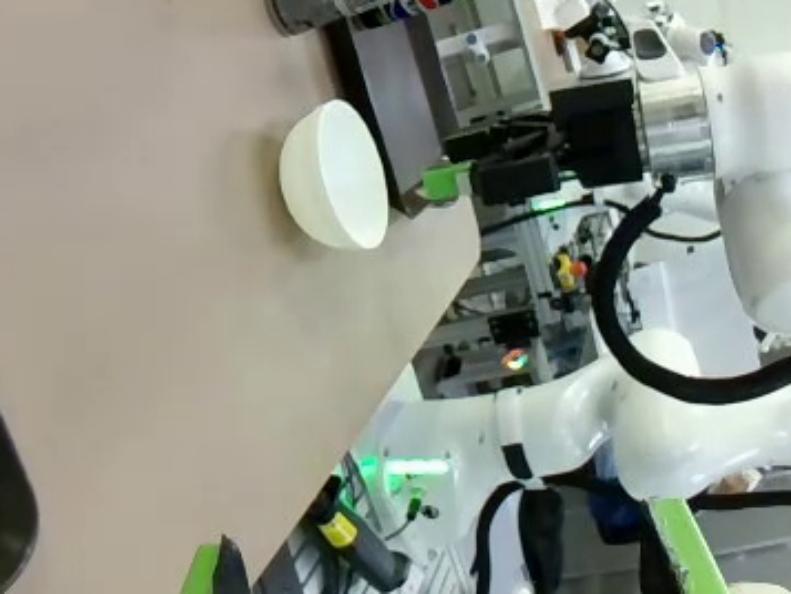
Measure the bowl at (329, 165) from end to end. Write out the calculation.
Real size: about 10.5 cm
Edge pixels: (310, 113), (356, 249)
Apparent size = sqrt((356 - 310)^2 + (249 - 113)^2) = 144 px
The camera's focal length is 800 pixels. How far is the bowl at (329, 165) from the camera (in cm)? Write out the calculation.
Distance = focal length * real size / apparent size = 800 * 10.5 / 144 = 58.3 cm
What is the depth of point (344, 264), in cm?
70.0
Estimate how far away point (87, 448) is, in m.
0.374
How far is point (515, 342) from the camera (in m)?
3.279
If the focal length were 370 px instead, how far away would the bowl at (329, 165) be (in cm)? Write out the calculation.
Distance = focal length * real size / apparent size = 370 * 10.5 / 144 = 27.0 cm
